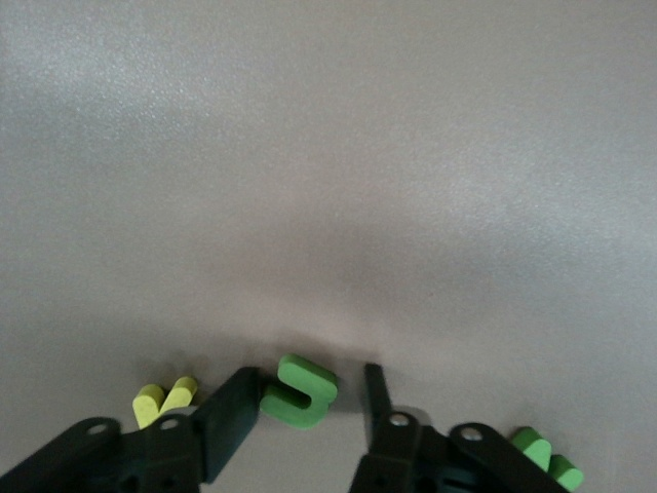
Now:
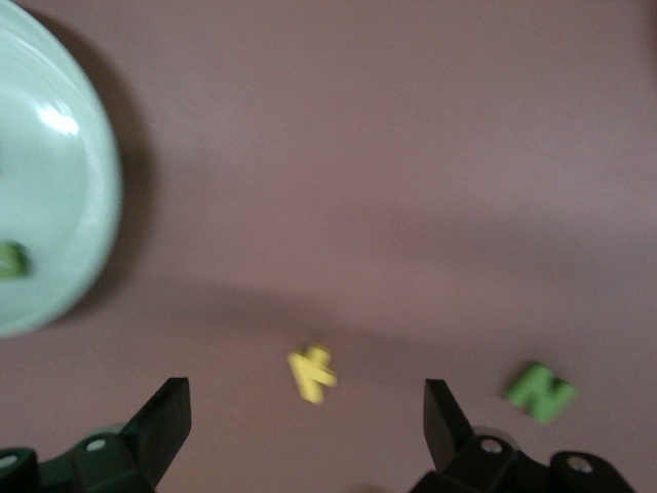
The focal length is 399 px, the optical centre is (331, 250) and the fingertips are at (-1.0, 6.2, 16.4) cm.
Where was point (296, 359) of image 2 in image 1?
[137, 403]
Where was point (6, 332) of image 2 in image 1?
out of view
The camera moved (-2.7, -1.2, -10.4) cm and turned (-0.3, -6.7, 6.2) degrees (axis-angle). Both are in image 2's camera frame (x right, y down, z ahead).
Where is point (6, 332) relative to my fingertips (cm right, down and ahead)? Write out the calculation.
In image 1: out of view, so can't triangulate
Estimated depth ≈ 23.6 cm
Right of the camera ≈ -19.4 cm
Down from the camera ≈ 4.9 cm
Offset = (right, down, depth) - fingertips = (-19.4, 4.9, 23.6) - (-1.0, 6.2, 16.4) = (-18.4, -1.3, 7.2) cm
If I closed now, would that point be between the fingertips? no
